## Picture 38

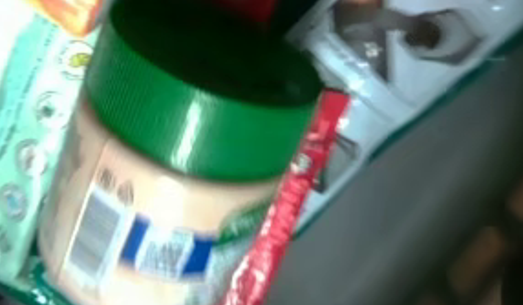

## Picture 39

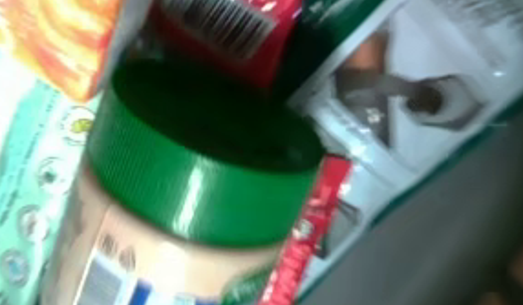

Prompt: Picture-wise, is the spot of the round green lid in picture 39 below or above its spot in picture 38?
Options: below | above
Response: below

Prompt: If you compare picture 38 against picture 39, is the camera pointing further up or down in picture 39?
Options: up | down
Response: up

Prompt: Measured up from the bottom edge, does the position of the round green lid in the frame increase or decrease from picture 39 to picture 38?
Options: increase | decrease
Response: increase

